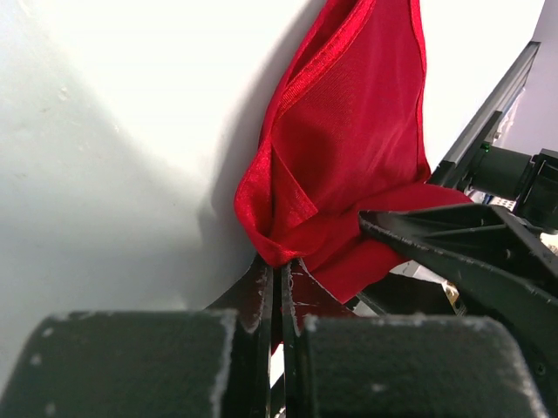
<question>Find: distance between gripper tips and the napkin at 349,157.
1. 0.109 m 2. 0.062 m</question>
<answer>2</answer>
